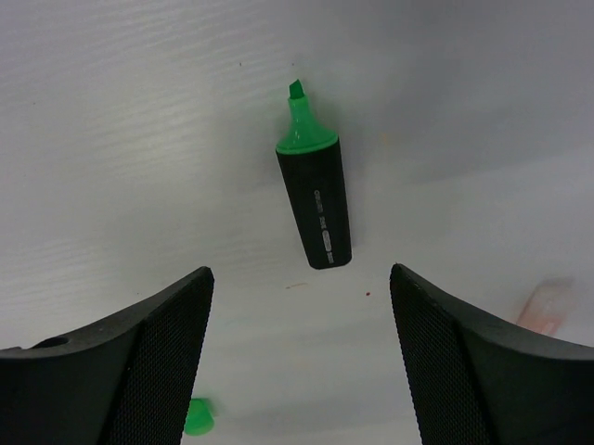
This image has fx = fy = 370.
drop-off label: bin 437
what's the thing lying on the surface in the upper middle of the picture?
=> it's a highlighter-style marker with a black body and a green tip end.
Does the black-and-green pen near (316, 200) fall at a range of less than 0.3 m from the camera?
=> Yes
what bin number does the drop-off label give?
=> the label says bin 437.
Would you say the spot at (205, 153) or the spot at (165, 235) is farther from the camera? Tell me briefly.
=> The spot at (165, 235), by depth.
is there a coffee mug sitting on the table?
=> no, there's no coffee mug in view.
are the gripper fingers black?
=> yes, they're black
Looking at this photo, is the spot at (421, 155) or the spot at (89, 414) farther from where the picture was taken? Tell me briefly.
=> The spot at (421, 155) sits farther back.
